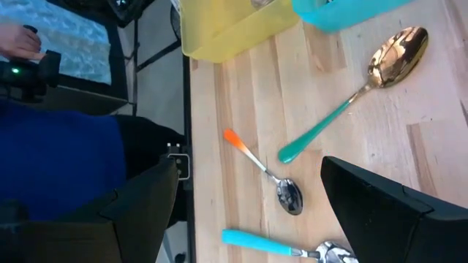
gripper-frame offset to the teal bin seen at (332, 15): 9.8 cm to the right, 8.2 cm up, 19.0 cm forward.
L/R offset from the jaws to the gold spoon seen at (395, 58): 14.7 cm to the right.
the gold spoon seen at (395, 58) along-axis offset from the jaw tips: 14.3 cm.
the light blue handle seen at (236, 237) distance from fingertips: 26.2 cm.
gripper-frame up/down to the gold spoon seen at (395, 58): 4.1 cm up.
